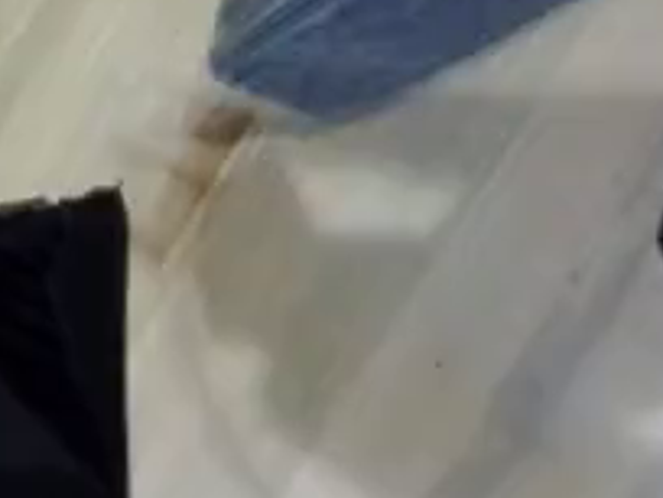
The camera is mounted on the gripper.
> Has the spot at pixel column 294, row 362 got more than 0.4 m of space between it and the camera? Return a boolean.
True
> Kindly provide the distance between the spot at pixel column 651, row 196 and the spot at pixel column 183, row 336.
About 0.191 m
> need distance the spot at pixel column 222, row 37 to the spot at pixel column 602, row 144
About 0.154 m
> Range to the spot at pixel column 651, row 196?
About 0.479 m
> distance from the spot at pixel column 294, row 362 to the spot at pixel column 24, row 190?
About 0.135 m
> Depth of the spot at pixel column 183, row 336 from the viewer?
About 0.493 m
